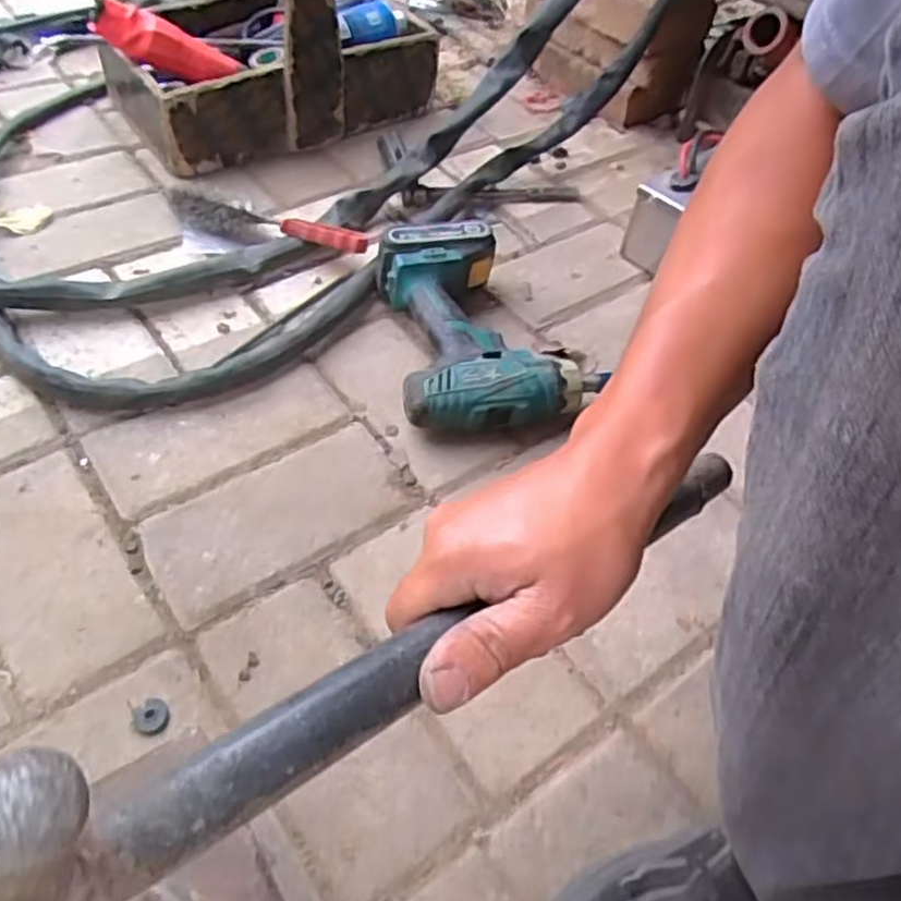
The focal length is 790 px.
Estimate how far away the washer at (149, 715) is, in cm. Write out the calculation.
Edge pixels: (151, 697), (151, 737)
Real span parallel to the image plane ≈ 2.4 cm
Span in the image = 737 − 697 = 40 px
Depth = focal length × real span ÷ span in the image = 790 × 2.4 ÷ 40 = 47.4 cm
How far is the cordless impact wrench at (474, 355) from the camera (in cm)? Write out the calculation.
Edge pixels: (404, 379), (608, 379)
Real span parallel to the image plane ≈ 17.7 cm
Span in the image = 608 − 404 = 204 px
Depth = focal length × real span ÷ span in the image = 790 × 17.7 ÷ 204 = 68.5 cm
